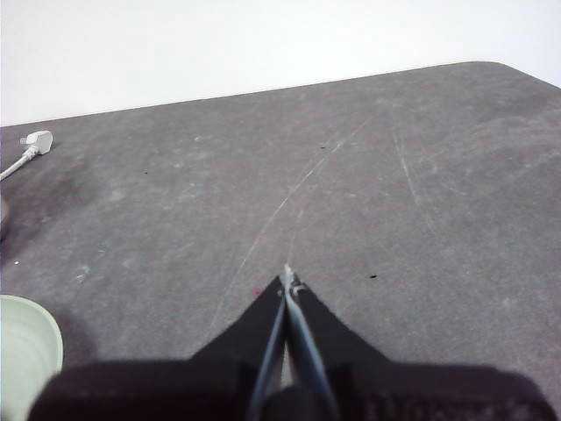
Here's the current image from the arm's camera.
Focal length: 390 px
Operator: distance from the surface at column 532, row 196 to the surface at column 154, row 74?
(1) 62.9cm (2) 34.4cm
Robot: (1)
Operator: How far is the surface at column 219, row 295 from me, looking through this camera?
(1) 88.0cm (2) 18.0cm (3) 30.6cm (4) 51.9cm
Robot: (3)
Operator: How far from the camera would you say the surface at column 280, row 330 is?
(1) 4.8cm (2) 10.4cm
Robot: (2)
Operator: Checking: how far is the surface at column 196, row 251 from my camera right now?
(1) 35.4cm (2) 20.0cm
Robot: (1)
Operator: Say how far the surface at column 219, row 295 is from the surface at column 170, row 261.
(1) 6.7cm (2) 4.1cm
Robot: (1)
